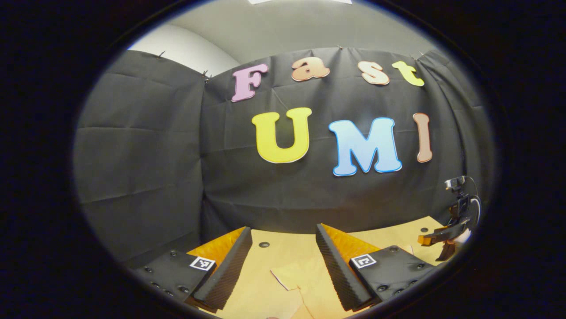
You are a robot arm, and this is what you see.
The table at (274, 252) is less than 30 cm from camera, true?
no
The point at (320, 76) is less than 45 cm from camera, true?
no
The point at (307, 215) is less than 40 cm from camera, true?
no
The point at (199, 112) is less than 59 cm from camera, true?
no
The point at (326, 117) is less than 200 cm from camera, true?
yes
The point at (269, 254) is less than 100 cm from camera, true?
yes
